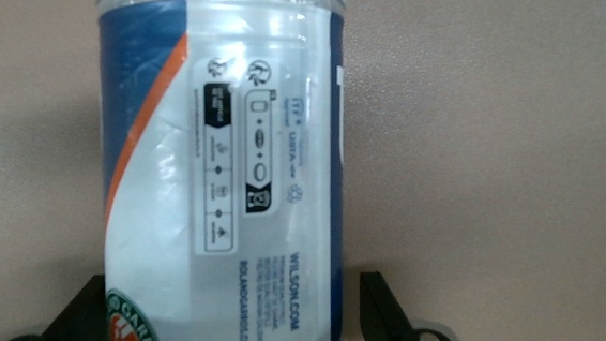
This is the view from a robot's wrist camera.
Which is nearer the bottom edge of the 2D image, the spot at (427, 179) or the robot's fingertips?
The robot's fingertips
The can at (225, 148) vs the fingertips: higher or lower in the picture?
Higher
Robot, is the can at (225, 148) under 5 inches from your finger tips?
Yes
